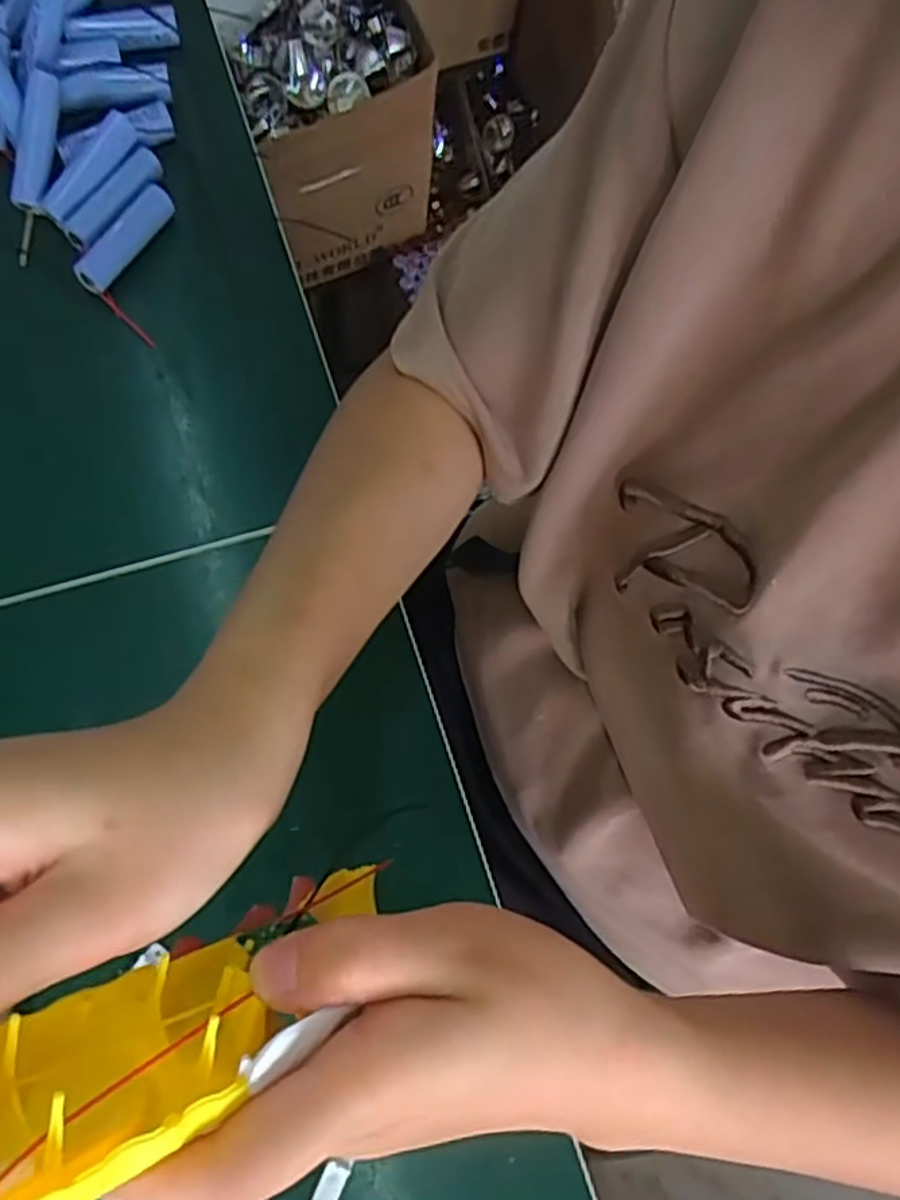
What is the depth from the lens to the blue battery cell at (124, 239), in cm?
43.2
